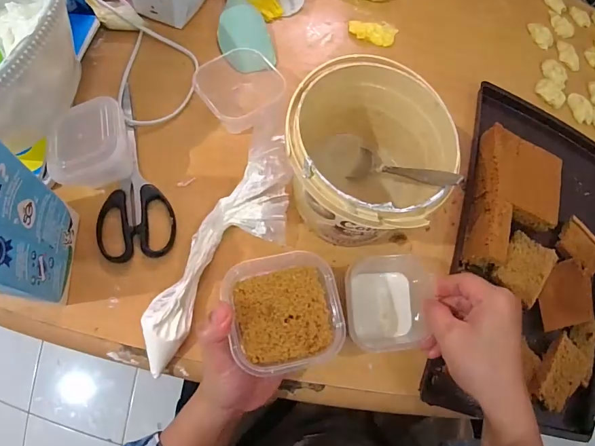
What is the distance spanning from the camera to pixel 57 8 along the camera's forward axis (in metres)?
0.247

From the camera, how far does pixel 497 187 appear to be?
37.7 cm

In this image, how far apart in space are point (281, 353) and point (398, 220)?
121mm

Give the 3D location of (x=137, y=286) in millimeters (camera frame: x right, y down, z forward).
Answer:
(-144, 57, 355)

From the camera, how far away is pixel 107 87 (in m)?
0.415

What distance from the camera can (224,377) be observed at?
10.76 inches

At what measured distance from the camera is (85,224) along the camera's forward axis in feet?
1.222

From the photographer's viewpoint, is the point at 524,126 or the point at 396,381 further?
the point at 524,126

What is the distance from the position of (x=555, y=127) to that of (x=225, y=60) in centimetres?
40.7

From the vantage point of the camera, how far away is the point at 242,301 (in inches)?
11.02

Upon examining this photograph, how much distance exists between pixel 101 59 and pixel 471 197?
440mm

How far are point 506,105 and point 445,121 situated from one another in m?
0.202

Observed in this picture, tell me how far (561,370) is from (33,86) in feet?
1.827

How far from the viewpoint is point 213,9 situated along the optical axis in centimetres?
46.2

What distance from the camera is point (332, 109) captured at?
1.194ft

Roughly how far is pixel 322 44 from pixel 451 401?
1.354 ft

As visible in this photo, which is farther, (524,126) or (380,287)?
(524,126)

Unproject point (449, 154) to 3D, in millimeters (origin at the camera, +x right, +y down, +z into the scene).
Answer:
(122, -55, 315)

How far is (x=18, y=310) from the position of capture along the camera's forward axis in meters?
0.334

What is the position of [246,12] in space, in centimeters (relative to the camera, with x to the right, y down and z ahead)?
(-5.5, -25.6, 45.9)
